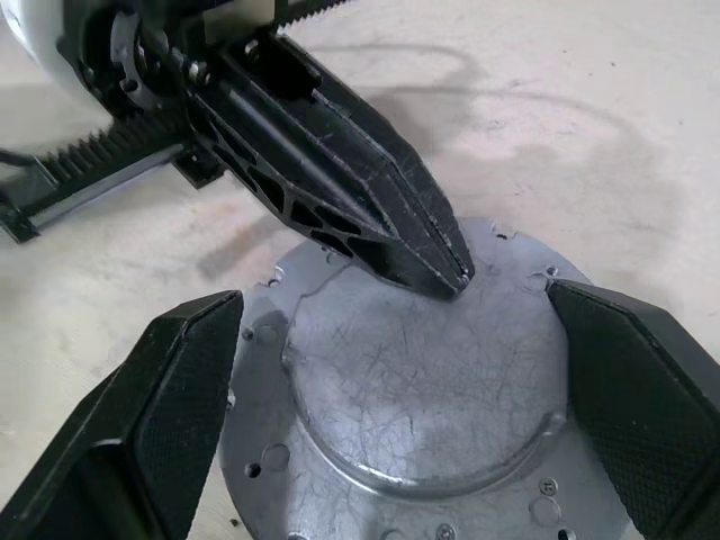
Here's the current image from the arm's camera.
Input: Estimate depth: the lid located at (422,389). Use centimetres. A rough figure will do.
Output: The depth is 9 centimetres.
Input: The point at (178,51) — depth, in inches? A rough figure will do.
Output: Its depth is about 4 inches.
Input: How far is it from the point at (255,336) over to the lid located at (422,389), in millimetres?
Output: Close to 40 millimetres.
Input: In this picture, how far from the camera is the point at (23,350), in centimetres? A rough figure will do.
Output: Somewhere near 16 centimetres.
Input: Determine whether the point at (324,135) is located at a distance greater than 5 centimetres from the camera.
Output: yep
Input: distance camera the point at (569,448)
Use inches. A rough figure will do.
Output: Close to 3 inches.
